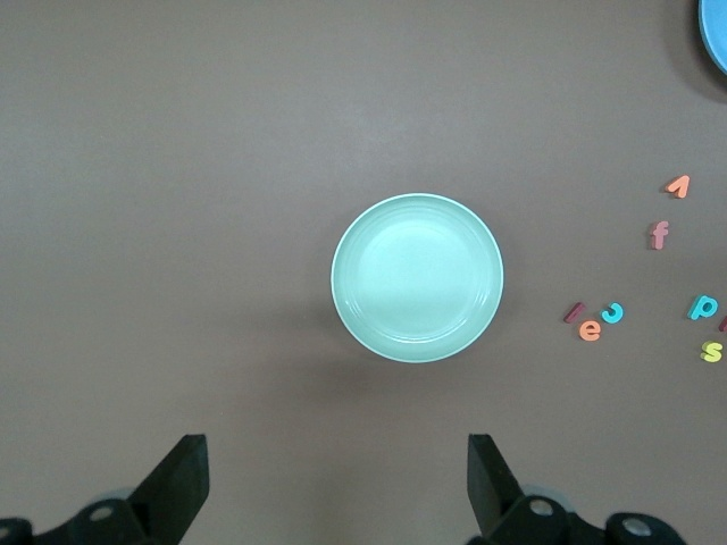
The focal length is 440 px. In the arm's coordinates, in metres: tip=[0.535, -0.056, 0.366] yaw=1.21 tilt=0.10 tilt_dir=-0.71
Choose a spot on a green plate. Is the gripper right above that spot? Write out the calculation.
Green plate: at (417, 277)
Going straight down, the gripper lands at: (368, 274)
Offset right in the image ≈ 0.058 m
Offset up in the image ≈ -0.005 m
Image right, in the arm's axes = (cos(yaw), sin(yaw)) = (cos(1.21), sin(1.21)) = (0.353, 0.936)
Image up, in the arm's axes = (-sin(yaw), cos(yaw)) = (-0.936, 0.353)
Move = offset right * image right + offset up * image up = 0.058 * (0.353, 0.936) + (-0.005) * (-0.936, 0.353) = (0.025, 0.053) m
New position = tip + move = (0.535, -0.056) + (0.025, 0.053) = (0.560, -0.003) m
Length of the move = sqrt(0.025^2 + 0.053^2) = 0.059 m
Lined up (within 0.02 m)? 0.059 >= 0.02, so no
